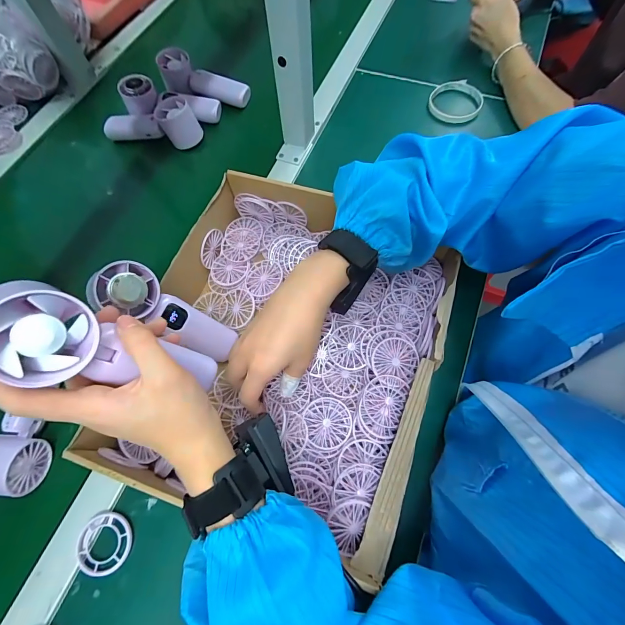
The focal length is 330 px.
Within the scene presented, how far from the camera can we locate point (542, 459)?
6.92 inches

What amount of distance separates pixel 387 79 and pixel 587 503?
2.206ft

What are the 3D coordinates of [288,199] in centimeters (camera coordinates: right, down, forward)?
(-3.0, -14.2, 42.1)

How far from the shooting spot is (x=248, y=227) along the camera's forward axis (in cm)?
45.0

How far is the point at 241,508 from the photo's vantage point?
0.750 feet

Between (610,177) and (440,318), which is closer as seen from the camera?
(610,177)

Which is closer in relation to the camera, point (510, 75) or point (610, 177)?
point (610, 177)

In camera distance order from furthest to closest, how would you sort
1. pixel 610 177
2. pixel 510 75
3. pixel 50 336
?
pixel 510 75 > pixel 610 177 > pixel 50 336

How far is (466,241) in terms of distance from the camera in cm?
32.1

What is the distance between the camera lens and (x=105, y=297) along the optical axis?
0.301m

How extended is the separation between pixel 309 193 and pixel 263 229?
0.086 meters

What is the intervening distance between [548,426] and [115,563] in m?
0.399

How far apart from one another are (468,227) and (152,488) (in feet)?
1.194

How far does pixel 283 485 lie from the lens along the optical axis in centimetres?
27.8

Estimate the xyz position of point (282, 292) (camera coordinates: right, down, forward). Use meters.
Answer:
(-0.027, -0.018, 0.307)

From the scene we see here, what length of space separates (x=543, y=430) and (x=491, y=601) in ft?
0.332

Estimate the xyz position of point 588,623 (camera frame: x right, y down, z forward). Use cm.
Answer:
(12.3, 13.9, 14.9)

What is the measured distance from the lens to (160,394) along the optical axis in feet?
0.700

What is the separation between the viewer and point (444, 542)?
10.82 inches

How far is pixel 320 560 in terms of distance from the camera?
8.47 inches

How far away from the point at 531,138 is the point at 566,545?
1.002 ft

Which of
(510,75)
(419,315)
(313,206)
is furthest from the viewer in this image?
(510,75)

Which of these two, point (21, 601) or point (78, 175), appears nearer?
point (21, 601)
